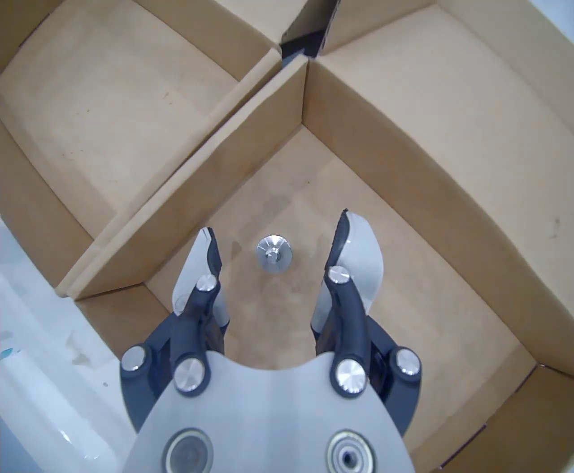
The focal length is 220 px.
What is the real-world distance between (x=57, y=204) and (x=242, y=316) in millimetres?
202

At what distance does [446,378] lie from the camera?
6.59 inches

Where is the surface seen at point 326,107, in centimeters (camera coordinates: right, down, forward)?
(3.4, -8.4, 14.8)

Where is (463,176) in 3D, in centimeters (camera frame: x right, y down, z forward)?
(10.7, -2.9, 11.6)

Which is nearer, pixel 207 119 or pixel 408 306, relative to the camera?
pixel 207 119

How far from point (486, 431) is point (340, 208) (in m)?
0.24

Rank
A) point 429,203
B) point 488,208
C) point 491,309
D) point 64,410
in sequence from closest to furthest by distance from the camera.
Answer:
point 488,208 < point 429,203 < point 491,309 < point 64,410

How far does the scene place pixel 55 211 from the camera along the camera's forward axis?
0.18m

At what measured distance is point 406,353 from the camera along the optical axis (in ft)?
0.23

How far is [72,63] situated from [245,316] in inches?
12.46

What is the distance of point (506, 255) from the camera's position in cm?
12.0

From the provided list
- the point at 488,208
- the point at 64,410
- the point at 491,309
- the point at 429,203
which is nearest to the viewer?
the point at 488,208

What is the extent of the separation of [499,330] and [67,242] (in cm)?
37.4

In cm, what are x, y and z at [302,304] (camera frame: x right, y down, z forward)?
(2.0, 6.6, 17.9)

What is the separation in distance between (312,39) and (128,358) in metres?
0.18

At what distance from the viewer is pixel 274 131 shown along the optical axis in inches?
6.34

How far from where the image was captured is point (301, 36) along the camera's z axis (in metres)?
0.12

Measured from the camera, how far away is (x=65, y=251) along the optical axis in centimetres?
15.9

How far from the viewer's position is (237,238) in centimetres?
18.6

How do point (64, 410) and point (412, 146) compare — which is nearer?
point (412, 146)

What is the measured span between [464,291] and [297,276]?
0.14 meters

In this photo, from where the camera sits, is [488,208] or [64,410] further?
[64,410]

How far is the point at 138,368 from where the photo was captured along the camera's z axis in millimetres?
64
